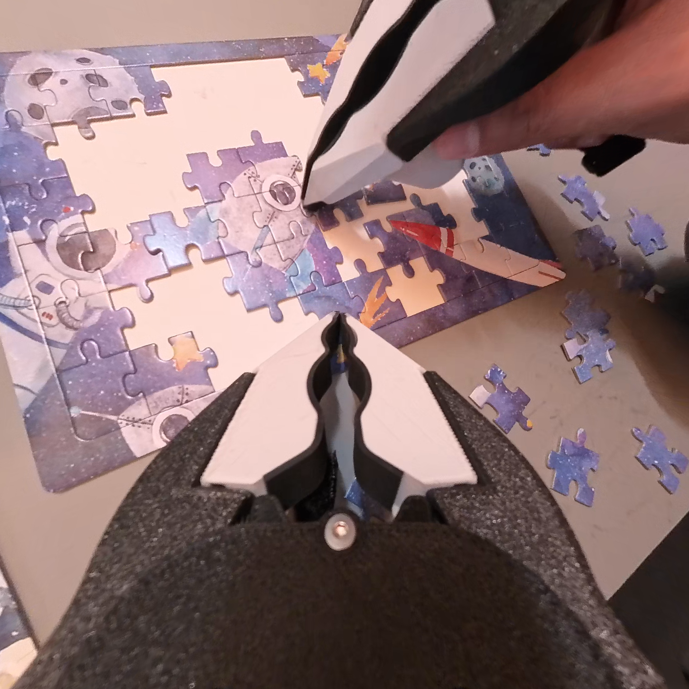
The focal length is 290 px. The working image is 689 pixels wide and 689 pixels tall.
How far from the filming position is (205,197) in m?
0.155

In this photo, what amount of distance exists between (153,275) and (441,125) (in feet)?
0.453

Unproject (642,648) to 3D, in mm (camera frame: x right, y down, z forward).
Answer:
(142, 145, 137)

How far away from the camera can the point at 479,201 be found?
19.6 centimetres

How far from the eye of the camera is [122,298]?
13.6 cm

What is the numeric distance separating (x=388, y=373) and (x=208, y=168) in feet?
0.499

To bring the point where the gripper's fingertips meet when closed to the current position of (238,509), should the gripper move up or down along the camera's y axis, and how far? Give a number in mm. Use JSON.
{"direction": "down", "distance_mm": 48}

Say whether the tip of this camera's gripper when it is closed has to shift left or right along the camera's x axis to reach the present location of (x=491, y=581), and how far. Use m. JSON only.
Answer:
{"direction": "right", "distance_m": 0.023}

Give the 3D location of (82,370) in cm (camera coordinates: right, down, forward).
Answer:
(-11.4, 1.1, 12.6)

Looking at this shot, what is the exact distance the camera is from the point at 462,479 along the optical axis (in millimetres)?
64

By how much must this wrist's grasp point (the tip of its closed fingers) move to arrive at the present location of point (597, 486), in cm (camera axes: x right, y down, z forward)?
(14.7, 9.7, 1.5)

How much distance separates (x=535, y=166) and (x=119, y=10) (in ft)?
0.931

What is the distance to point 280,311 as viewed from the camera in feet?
0.493

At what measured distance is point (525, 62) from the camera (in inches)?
2.94

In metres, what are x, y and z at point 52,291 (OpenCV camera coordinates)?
(-0.131, -0.024, 0.130)

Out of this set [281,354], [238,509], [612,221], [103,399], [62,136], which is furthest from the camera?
[612,221]

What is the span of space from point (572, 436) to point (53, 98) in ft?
1.110

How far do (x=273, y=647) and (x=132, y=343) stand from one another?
13.4 cm

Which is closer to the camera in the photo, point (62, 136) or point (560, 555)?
point (560, 555)

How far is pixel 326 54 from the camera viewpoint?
194mm

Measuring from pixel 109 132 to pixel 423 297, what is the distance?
19.0 cm

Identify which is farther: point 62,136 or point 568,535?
point 62,136

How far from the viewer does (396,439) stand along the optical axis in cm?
7.3

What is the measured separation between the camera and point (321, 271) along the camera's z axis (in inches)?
6.31

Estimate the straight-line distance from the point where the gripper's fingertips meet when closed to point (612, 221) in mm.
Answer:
228

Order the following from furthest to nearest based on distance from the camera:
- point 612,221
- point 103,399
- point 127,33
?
point 612,221 → point 127,33 → point 103,399
